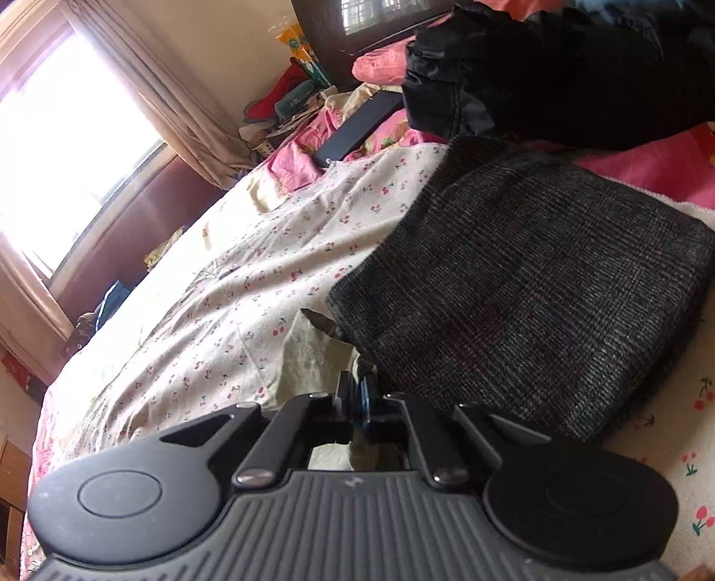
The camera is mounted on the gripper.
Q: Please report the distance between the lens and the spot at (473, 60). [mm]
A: Maybe 194 mm.
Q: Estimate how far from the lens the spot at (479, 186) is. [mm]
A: The camera is 220 mm from the spot at (479, 186).
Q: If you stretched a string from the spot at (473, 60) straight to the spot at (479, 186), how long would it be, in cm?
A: roughly 10.4 cm
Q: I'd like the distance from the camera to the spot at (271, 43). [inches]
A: Approximately 63.2 in.
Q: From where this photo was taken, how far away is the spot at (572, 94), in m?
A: The depth is 0.191 m.
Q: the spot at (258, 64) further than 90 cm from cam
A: Yes.
